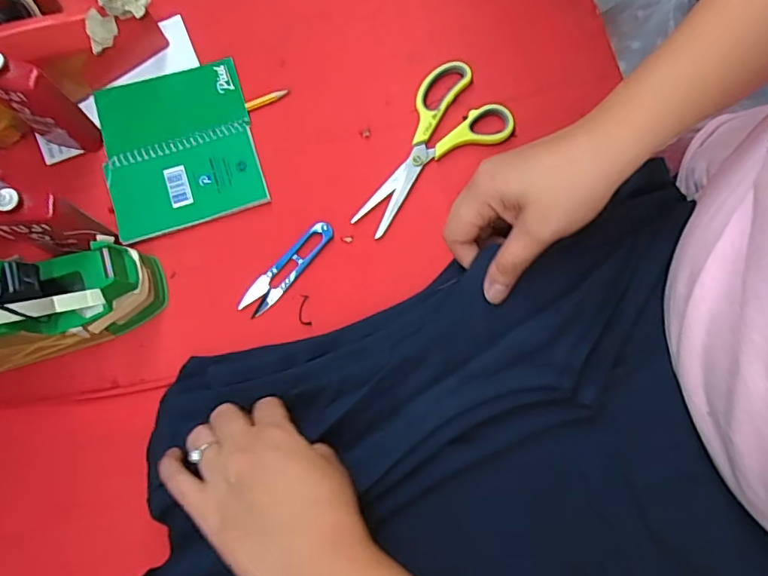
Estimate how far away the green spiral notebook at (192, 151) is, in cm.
48.9
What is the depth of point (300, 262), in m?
0.464
